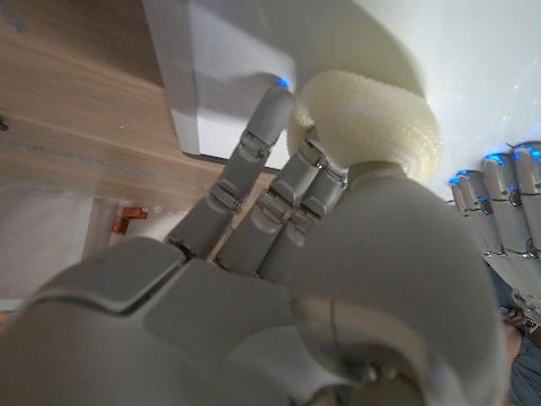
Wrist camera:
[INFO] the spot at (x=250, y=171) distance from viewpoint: 0.103 meters.
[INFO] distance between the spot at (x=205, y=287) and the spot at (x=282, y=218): 0.044 meters.
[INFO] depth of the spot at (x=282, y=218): 0.101 meters.
